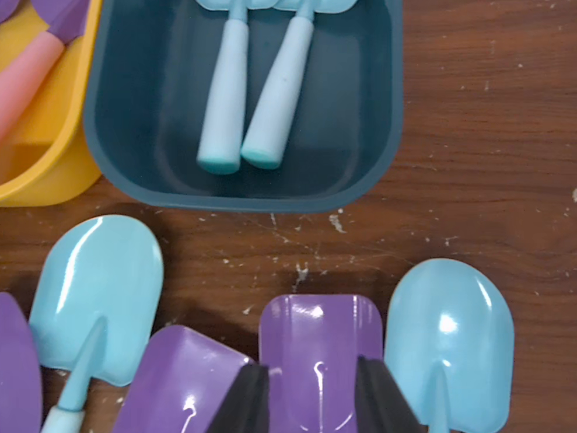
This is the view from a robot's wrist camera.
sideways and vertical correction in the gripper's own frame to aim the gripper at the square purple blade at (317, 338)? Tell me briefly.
Move the gripper 7mm to the right and 99mm down.
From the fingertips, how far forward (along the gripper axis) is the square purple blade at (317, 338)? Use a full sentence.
The gripper's remaining advance to be level with the square purple blade at (317, 338) is 99mm.
